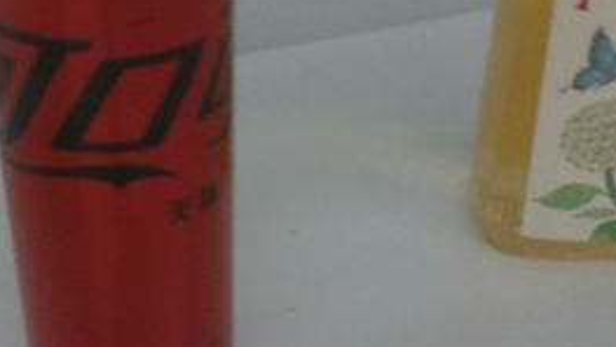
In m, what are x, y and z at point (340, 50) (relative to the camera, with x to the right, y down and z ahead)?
(0.015, -0.056, 0.492)

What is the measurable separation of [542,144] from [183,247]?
13.0 centimetres

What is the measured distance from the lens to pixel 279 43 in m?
0.554

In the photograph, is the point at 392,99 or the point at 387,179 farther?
the point at 392,99

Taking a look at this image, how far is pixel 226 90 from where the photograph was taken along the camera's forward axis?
24.4cm

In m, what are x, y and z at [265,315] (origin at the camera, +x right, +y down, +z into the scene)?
(-0.013, 0.045, 0.334)

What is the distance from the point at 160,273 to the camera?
0.827 feet

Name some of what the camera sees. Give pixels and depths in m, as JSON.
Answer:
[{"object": "juice bottle", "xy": [607, 33], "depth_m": 0.309}, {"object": "can", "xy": [111, 148], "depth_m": 0.229}]

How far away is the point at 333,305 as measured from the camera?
0.340 m

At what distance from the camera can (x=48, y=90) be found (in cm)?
22.3

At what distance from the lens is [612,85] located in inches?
12.48

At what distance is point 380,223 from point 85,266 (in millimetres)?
153

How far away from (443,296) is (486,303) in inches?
0.53

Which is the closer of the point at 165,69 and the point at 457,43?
the point at 165,69

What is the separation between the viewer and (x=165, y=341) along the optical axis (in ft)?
0.868

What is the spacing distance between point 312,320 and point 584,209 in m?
0.092

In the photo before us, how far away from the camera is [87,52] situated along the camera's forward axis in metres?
0.217

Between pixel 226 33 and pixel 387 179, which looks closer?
pixel 226 33
